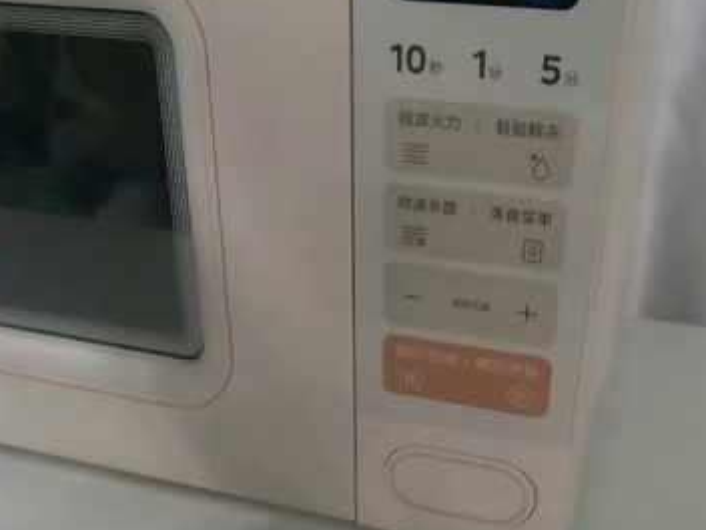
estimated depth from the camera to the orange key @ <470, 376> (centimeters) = 26.5
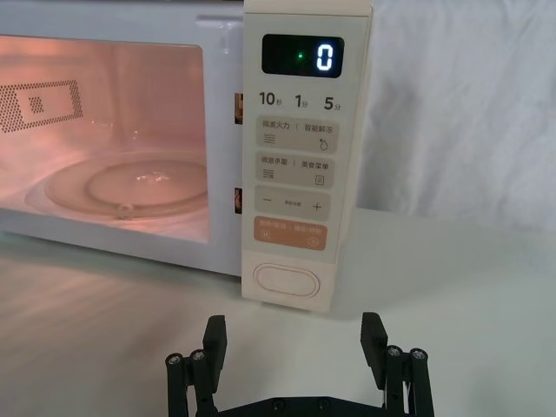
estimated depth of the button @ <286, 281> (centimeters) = 29.4
